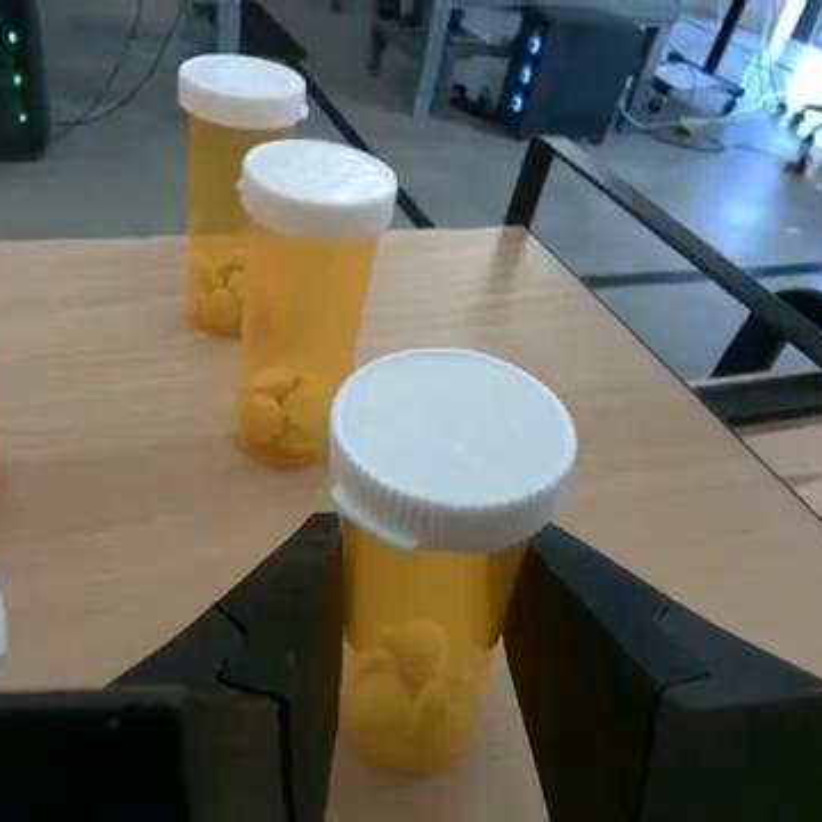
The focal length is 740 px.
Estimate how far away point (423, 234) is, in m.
0.25
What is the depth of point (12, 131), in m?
2.29
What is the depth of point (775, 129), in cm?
375.3
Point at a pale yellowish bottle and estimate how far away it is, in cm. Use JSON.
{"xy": [318, 190], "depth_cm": 12.1}
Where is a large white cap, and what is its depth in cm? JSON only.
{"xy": [455, 446], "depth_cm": 8.0}
